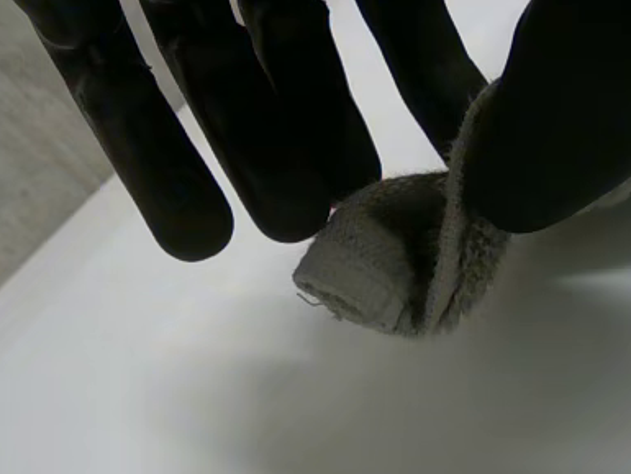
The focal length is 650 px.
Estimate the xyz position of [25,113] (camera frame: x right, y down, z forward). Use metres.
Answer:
(-0.231, -0.098, 0.533)

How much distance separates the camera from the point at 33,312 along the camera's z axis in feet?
1.245

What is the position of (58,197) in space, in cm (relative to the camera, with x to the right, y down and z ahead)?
(-21.0, -3.2, 54.4)

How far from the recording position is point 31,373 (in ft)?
0.980

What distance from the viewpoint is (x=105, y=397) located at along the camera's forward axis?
0.235 meters

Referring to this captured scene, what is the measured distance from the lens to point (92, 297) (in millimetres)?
327

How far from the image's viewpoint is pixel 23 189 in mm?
529

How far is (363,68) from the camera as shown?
0.341 meters

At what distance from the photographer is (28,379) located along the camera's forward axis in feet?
0.971

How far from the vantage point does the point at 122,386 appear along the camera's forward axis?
236mm

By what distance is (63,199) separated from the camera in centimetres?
54.7

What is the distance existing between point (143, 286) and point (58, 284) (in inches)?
4.77

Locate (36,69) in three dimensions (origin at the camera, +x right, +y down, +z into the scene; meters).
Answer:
(-0.225, -0.135, 0.539)
